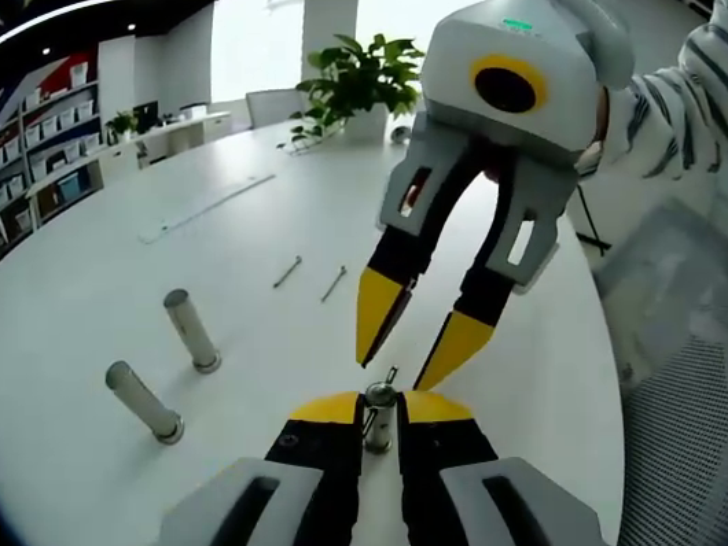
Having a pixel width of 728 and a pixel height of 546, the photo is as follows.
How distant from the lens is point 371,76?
0.715 metres

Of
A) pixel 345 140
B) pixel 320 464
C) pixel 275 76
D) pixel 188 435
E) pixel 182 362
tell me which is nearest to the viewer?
pixel 320 464

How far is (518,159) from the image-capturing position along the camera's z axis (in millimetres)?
113

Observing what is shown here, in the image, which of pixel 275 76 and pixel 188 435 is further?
pixel 275 76

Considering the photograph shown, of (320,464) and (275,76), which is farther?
(275,76)

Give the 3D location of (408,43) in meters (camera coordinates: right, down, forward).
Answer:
(0.121, -0.658, 0.636)

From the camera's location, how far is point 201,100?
3411 mm

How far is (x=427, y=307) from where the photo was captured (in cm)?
25.2

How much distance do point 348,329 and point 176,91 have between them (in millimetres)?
5601

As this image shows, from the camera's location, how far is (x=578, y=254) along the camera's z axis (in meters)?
0.339

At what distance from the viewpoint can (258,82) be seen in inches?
112.91

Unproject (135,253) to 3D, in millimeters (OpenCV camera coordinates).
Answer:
(-321, -25, 314)

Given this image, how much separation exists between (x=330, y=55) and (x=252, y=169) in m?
0.436

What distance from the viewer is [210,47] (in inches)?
111.36

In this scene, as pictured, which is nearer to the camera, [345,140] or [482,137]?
[482,137]

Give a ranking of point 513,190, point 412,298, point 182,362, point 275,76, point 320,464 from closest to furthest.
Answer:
point 320,464 < point 513,190 < point 182,362 < point 412,298 < point 275,76

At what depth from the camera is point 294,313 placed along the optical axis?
24.3 cm

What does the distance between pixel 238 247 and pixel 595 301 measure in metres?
0.428

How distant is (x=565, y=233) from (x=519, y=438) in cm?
37.4

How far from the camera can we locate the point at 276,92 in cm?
146.0

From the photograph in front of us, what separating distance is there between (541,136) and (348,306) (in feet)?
0.661

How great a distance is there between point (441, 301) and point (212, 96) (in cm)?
463.2

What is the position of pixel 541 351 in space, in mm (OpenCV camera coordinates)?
(150, 68, 208)
